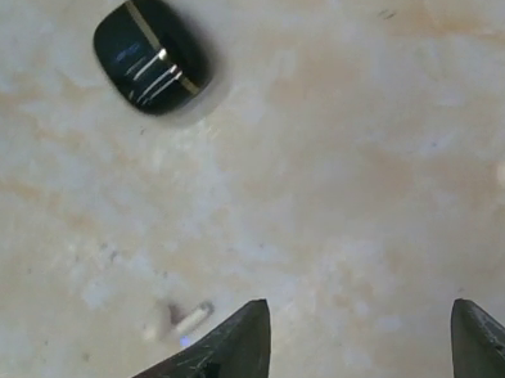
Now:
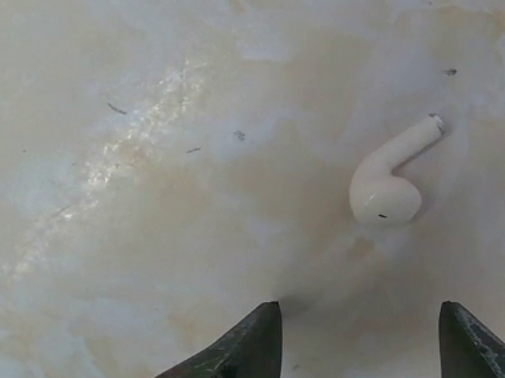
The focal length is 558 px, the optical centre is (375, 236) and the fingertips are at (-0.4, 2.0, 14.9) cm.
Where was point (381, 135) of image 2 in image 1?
out of view
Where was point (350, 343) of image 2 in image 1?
[495, 276]
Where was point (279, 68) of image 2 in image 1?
[456, 109]
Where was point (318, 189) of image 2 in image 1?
[476, 174]
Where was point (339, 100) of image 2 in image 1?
[488, 123]
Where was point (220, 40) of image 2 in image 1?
[426, 96]
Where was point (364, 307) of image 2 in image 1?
[504, 251]
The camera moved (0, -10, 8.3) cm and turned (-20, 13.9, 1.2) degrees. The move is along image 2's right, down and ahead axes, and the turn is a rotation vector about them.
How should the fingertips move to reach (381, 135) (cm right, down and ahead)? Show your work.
Match in image 1: out of view, so can't triangulate
Depth ≈ 14.2 cm
Right of the camera = (x − centre x) × depth ÷ focal length = (381 − 375) × 14.2 ÷ 558 = 0.2 cm
Down from the camera = (y − centre y) × depth ÷ focal length = (135 − 236) × 14.2 ÷ 558 = -2.6 cm
Offset = (right, down, depth) − fingertips = (0.2, -2.6, 14.2) − (-0.4, 2.0, 14.9) = (0.6, -4.6, -0.7) cm
If I closed now, would that point be between the fingertips? no
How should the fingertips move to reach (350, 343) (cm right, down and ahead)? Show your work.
Match in image 1: (495, 276)
Lens distortion: small
Without the rotation = (495, 276) rotated by (20, -13.9, -1.2) degrees = (357, 76)
Shift in y = 76 − 343 = -267 px
Pixels from centre = 76 − 236 = -160 px
Depth = (focal length × move down − pixels from centre × move ahead) ÷ shift = (558 × (-10) − (-160) × 8.3) ÷ (-267) = (-5580 − (-1328)) ÷ (-267) = -4252 ÷ (-267) = 15.9 cm
Right of the camera = (x − centre x) × depth ÷ focal length = (350 − 375) × 15.9 ÷ 558 = -0.7 cm
Down from the camera = (y − centre y) × depth ÷ focal length = (343 − 236) × 15.9 ÷ 558 = 3.0 cm
Offset = (right, down, depth) − fingertips = (-0.7, 3.0, 15.9) − (-0.4, 2.0, 14.9) = (-0.3, 1.0, 1.0) cm
If I closed now, would that point be between the fingertips? maybe
